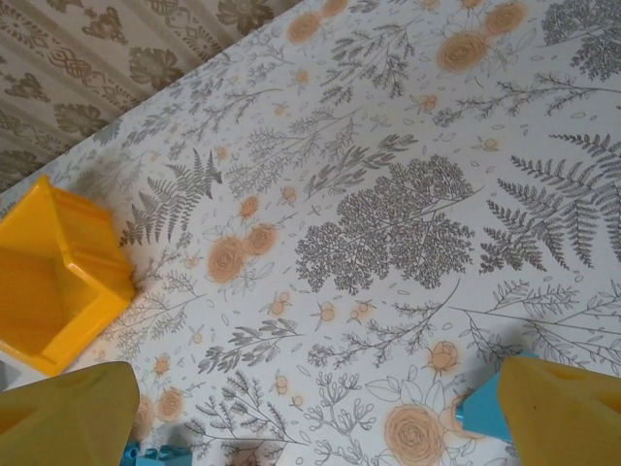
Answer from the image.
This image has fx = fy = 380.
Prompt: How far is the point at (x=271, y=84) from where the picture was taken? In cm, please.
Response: 41.1

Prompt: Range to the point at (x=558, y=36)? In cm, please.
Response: 28.9

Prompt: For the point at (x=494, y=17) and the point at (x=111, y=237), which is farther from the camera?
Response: point at (x=111, y=237)

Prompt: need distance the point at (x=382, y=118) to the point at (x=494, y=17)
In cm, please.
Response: 12.4

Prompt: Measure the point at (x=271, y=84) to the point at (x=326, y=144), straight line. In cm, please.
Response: 11.2

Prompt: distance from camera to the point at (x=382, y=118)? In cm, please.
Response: 33.7

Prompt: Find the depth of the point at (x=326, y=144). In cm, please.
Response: 35.6

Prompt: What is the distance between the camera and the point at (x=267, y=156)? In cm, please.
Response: 38.3

